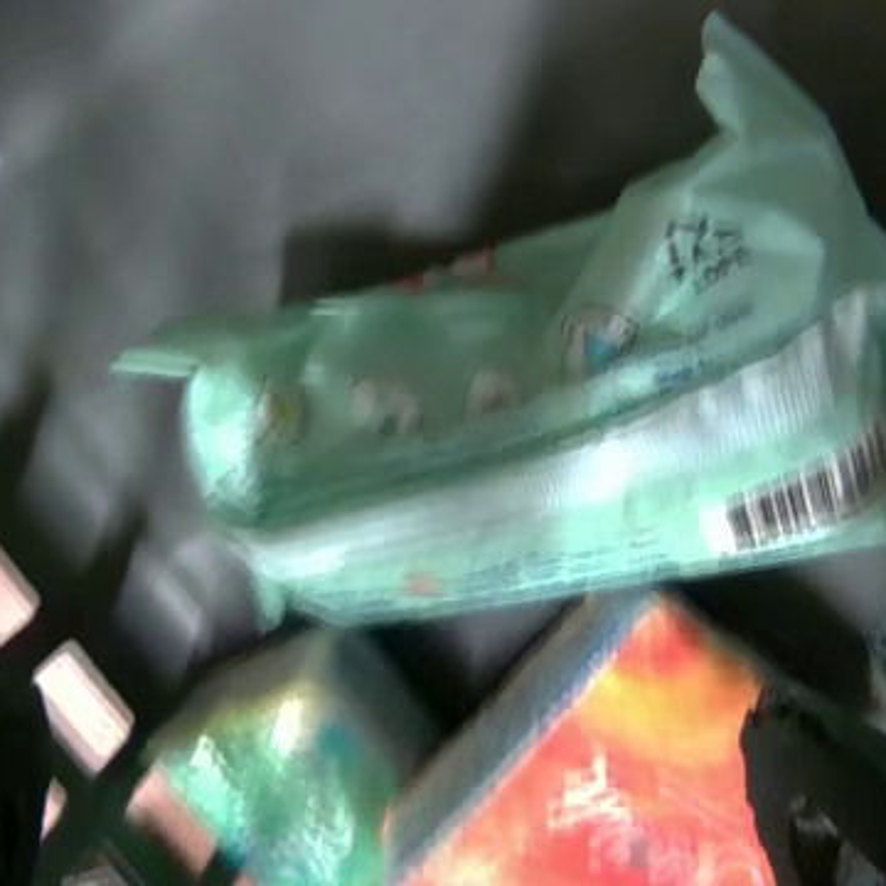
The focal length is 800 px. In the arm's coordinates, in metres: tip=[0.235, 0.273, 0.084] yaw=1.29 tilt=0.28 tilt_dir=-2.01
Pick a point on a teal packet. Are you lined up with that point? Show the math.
Teal packet: at (606, 409)
Spot straight below the gripper: (427, 615)
Gap right in the image: about 0.022 m
Gap up in the image: about 0.033 m
Image right, in the arm's axes = (cos(yaw), sin(yaw)) = (cos(1.29), sin(1.29)) = (0.277, 0.961)
Image up, in the arm's axes = (-sin(yaw), cos(yaw)) = (-0.961, 0.277)
Move = gap right * image right + gap up * image up = 0.022 * (0.277, 0.961) + 0.033 * (-0.961, 0.277) = (-0.026, 0.030) m
New position = tip + move = (0.235, 0.273) + (-0.026, 0.030) = (0.209, 0.303) m
Distance to move = sqrt((-0.026)^2 + 0.030^2) = 0.040 m
Lined up (within 0.02 m)? 0.040 >= 0.02, so no
